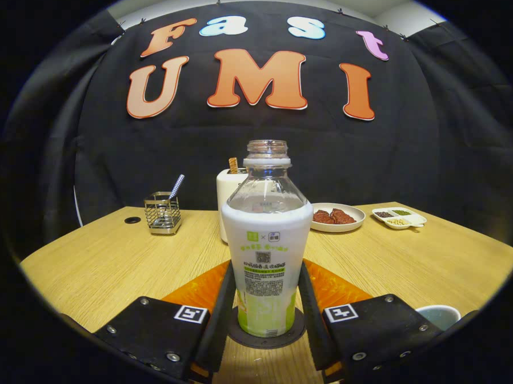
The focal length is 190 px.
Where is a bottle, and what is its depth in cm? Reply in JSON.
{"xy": [267, 246], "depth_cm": 9.9}
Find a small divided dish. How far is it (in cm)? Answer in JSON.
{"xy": [400, 218], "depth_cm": 42.4}
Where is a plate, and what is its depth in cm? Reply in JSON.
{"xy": [337, 217], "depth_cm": 45.4}
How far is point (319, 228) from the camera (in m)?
0.396
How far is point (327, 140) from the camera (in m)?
0.596
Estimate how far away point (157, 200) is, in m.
0.367
